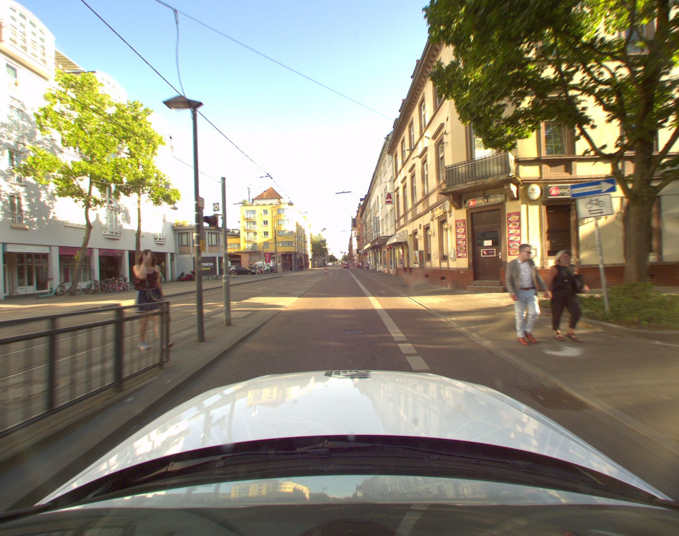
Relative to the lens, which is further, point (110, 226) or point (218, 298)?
point (110, 226)

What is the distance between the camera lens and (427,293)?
1242 cm

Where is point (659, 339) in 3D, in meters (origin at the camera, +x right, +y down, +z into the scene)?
(5.39, 1.19, 4.70)

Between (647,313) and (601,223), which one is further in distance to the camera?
(601,223)

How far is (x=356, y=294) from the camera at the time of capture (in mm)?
13132

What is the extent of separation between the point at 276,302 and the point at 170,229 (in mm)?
29964

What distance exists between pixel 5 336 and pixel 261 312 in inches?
250

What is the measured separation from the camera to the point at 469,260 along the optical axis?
476 inches

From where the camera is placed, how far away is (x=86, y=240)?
1918 cm

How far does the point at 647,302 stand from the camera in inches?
241

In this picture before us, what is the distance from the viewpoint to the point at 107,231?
24.8 meters

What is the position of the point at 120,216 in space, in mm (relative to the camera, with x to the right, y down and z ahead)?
(-20363, -4778, 26670)

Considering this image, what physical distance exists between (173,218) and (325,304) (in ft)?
107

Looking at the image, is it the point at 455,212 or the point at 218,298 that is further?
the point at 218,298

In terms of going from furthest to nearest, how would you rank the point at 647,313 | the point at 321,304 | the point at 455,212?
the point at 455,212
the point at 321,304
the point at 647,313

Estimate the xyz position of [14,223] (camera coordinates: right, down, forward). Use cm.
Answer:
(-2037, -276, 1804)

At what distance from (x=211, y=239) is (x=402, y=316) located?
112ft

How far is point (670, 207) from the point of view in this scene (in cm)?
1056

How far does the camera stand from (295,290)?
16.2 meters

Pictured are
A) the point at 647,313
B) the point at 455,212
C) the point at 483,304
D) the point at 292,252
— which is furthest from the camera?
the point at 292,252

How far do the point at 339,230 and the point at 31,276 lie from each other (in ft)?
151

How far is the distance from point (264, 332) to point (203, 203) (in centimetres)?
299

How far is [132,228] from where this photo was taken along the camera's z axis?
28.2 m
